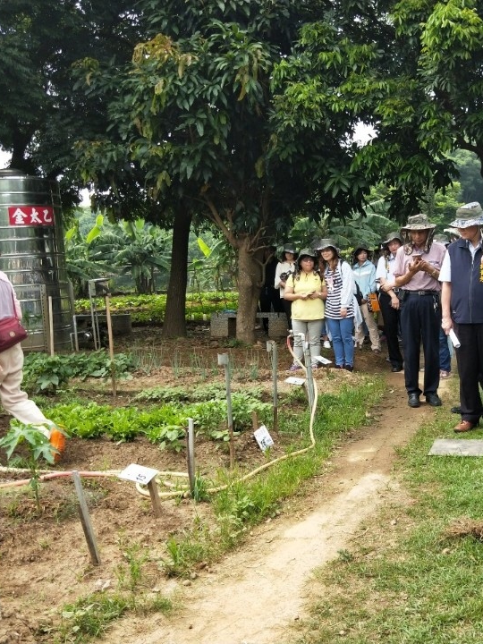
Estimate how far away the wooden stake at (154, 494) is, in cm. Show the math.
Edges: (150, 479), (159, 516)
Real size: about 22.3 cm
Size in pixels = sqrt((159 - 150)^2 + (516 - 479)^2) = 38 px
Focal length: about 760 px
Depth = focal length * real size / size in pixels = 760 * 22.3 / 38 = 446.0 cm
